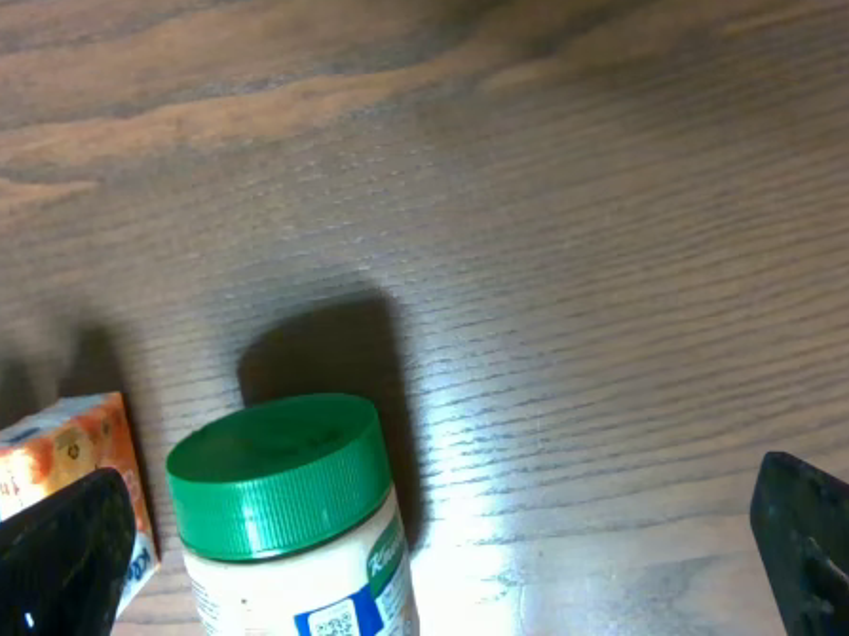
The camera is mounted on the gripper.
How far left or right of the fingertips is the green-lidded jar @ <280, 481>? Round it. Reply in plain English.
The TCP must translate sideways to align with the green-lidded jar @ <280, 481>, by 4 centimeters left.
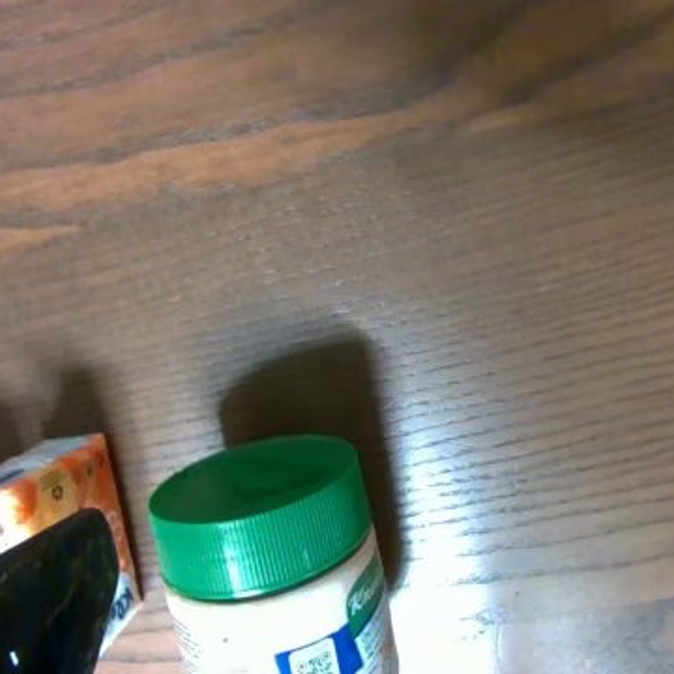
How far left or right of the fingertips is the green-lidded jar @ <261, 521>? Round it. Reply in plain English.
The TCP must translate sideways to align with the green-lidded jar @ <261, 521>, by 4 centimeters left.
